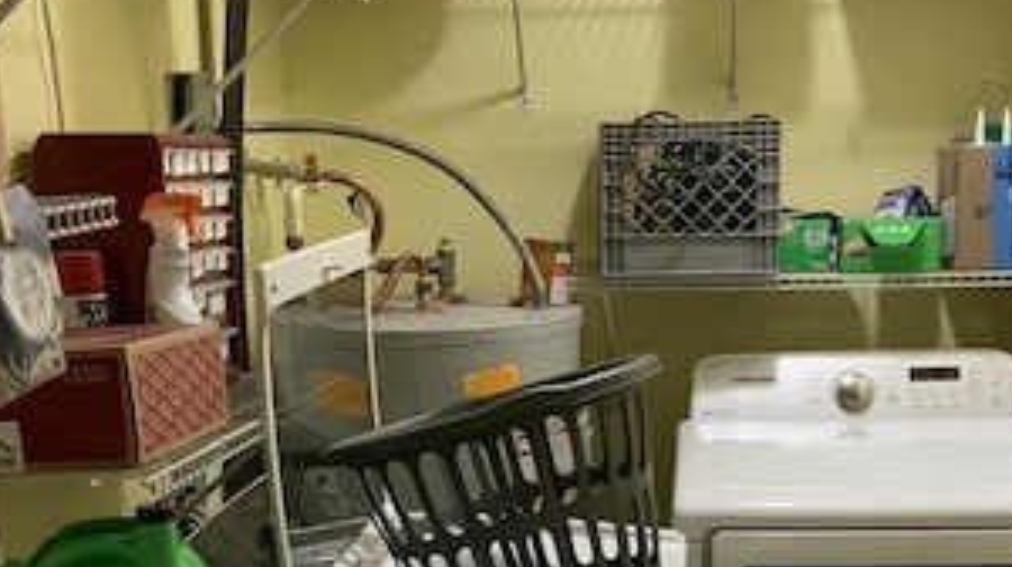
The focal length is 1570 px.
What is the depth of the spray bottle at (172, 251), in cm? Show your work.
Endpoints: (169, 193), (174, 325)
Physical span ≈ 13.3 cm
Span in the image = √((174 − 169)² + (325 − 193)²) = 132 px
Depth = focal length × physical span ÷ span in the image = 1570 × 13.3 ÷ 132 = 158.2 cm
